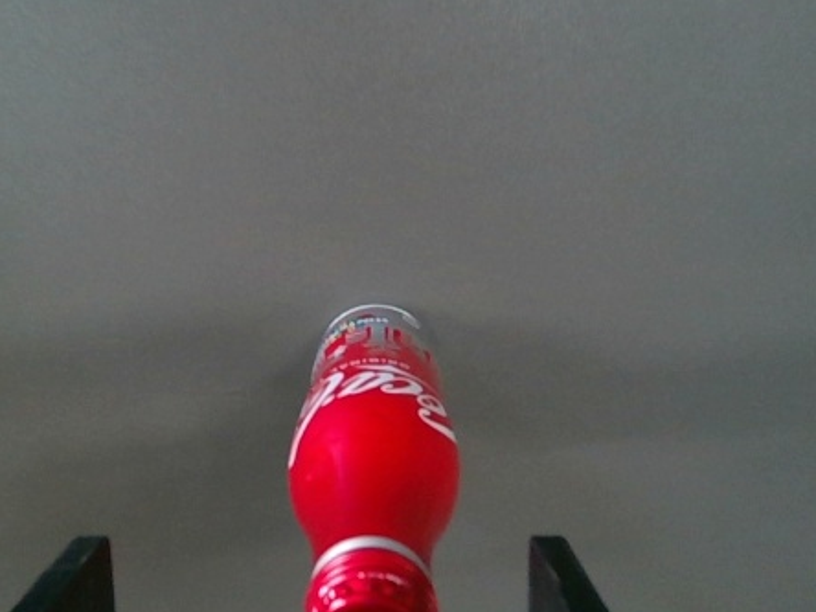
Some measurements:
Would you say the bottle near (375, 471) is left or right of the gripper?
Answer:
The bottle near (375, 471) lies to the gripper's right.
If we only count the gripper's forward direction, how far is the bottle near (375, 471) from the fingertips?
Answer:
Depth-wise, along the approach, the bottle near (375, 471) lies in front of the fingers by 1.0 centimeters.
